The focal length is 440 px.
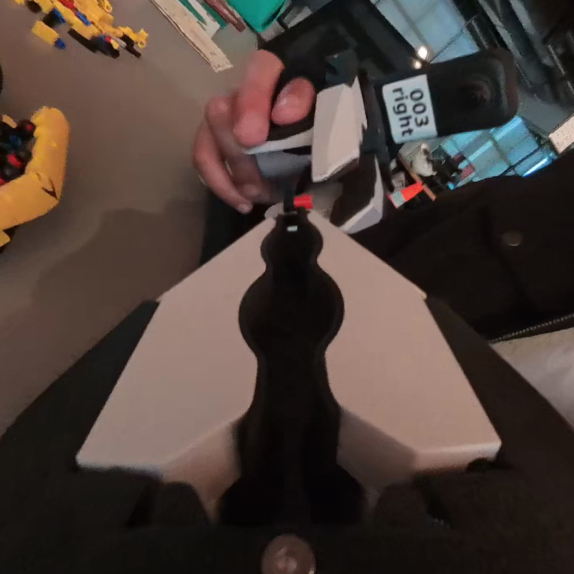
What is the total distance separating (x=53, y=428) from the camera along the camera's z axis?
7.1cm

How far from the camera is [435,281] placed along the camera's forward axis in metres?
0.35

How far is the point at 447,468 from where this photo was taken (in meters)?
0.07

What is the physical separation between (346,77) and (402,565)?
0.20 meters

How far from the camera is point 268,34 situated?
3.42 m

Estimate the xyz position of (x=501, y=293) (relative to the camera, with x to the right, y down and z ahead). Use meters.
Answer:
(0.164, 0.003, 0.331)

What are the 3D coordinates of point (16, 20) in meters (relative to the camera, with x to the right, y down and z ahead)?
(-0.187, -0.187, 0.298)

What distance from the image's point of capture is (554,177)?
1.166 ft

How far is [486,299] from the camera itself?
334mm

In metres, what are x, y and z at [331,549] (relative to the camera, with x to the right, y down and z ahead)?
(0.005, 0.030, 0.053)

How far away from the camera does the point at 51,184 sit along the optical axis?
0.583 feet

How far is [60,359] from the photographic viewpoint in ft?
0.57

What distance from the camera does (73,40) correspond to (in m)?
0.34
